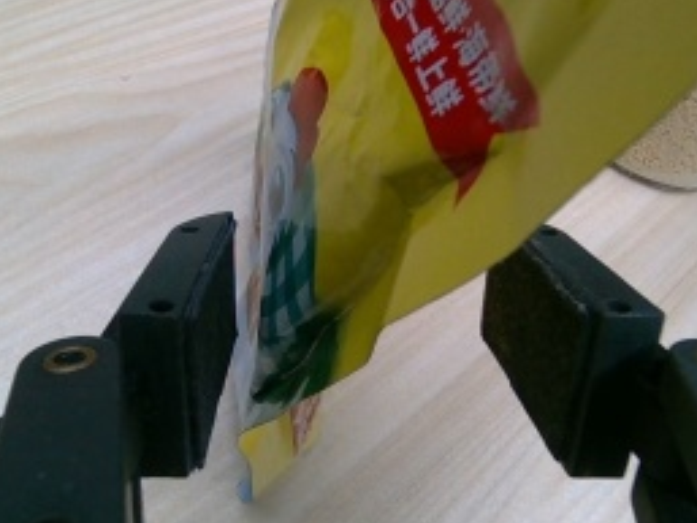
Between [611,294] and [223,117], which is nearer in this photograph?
[611,294]

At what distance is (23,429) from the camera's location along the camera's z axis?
6.0cm

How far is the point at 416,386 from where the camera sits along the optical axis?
173mm

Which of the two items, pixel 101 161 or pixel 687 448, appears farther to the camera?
pixel 101 161

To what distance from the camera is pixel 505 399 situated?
0.178 m

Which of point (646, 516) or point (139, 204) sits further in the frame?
point (139, 204)

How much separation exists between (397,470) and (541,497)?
0.041 metres

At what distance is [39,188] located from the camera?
0.592 ft

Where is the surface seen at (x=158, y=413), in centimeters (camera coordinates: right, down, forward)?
(-2.5, 2.0, 7.7)

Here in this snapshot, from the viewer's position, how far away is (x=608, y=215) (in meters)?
0.236

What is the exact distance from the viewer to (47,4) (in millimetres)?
231

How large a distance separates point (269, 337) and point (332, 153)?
0.091 feet

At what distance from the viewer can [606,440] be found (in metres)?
0.082

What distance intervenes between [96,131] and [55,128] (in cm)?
1.3

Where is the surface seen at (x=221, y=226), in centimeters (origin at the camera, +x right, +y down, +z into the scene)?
(-2.1, -0.6, 9.8)

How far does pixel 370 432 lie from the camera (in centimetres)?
16.2

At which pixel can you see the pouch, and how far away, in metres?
[427,115], 0.064 metres
